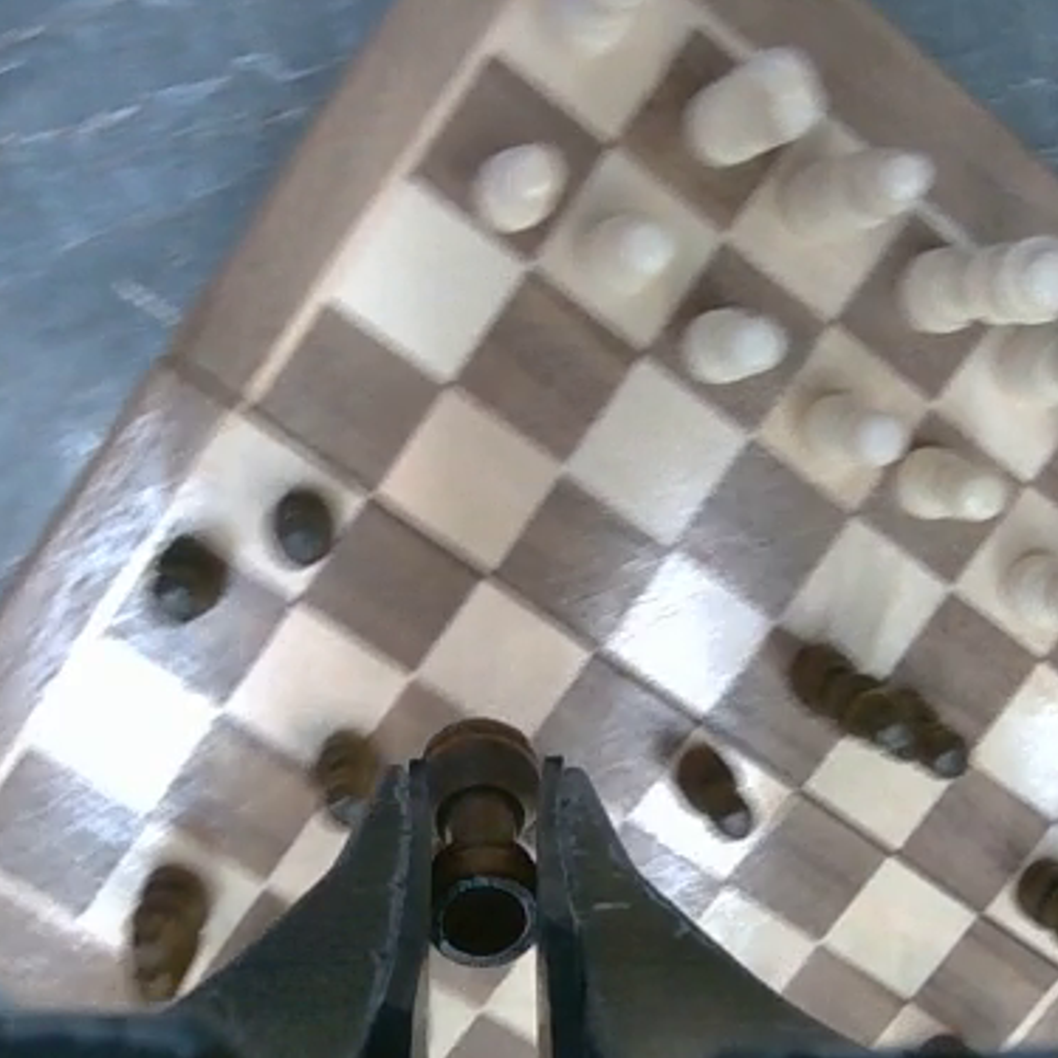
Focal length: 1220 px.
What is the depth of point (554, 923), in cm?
9.6
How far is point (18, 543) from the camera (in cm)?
28.0
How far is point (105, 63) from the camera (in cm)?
25.9
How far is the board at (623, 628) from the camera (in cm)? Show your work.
True size ≈ 23.6 cm
Edge pixels: (178, 334), (1012, 885)
Size in the image = √((1012 - 178)² + (885 - 334)²) = 1000 px
Distance from the camera = focal length × true size / size in the image = 1220 × 23.6 / 1000 = 28.8 cm
